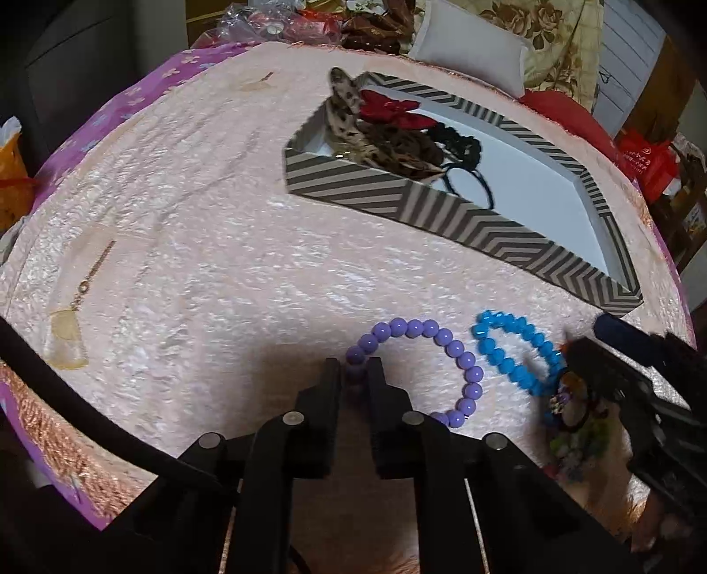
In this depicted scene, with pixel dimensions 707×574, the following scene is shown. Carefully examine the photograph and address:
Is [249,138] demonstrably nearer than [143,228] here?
No

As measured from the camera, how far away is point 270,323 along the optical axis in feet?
0.435

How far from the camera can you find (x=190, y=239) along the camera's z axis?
150mm

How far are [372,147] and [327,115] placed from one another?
5.2 centimetres

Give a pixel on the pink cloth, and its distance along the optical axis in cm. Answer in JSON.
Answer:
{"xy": [221, 247], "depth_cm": 14.9}

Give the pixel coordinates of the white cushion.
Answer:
(473,44)

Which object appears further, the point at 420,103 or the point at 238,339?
the point at 420,103

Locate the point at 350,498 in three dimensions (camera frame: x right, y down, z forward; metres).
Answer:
(-0.002, 0.091, 0.098)

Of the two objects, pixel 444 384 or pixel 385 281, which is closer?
pixel 444 384

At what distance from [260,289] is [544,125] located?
63.7cm

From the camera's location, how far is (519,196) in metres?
0.218

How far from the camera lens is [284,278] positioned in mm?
145

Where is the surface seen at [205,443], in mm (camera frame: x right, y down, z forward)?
(-44, 44, 63)

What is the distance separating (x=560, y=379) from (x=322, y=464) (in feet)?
0.512

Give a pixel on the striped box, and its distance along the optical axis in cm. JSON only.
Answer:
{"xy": [398, 194], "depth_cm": 15.2}

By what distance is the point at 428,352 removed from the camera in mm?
137

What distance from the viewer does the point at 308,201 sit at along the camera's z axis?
0.573ft

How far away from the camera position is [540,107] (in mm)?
483

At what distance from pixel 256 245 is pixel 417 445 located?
0.136m

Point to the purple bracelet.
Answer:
[442,344]

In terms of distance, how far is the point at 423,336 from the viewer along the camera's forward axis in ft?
0.462
